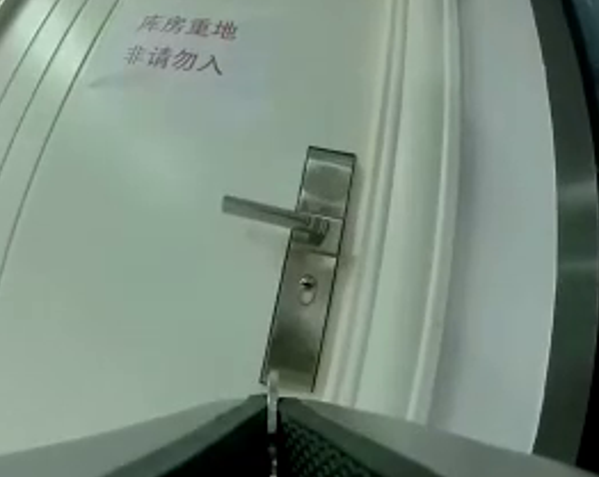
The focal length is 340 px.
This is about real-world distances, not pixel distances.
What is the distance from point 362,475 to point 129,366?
44.6cm

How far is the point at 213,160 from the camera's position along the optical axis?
0.503 meters

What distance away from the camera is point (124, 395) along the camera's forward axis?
1.350 feet

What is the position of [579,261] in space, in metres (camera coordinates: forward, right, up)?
(0.431, 0.408, -0.033)

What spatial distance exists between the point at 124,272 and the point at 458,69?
1.996ft

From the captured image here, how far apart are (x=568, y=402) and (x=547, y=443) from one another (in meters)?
0.066

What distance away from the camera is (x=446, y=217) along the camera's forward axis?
1.463ft

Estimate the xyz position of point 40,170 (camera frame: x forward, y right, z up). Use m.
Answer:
(0.481, -0.430, 0.116)

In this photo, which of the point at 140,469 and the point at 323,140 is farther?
the point at 323,140

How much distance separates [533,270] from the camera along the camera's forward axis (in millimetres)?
462

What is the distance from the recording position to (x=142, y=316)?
44.1cm

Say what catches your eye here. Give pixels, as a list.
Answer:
- thin silver key (273, 398)

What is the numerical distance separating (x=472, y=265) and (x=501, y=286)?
0.056 meters

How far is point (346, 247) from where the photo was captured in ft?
1.570

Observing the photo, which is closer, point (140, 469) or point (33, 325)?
point (140, 469)

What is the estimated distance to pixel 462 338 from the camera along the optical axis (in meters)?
0.428

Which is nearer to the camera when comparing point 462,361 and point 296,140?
point 462,361

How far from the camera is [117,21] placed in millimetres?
565
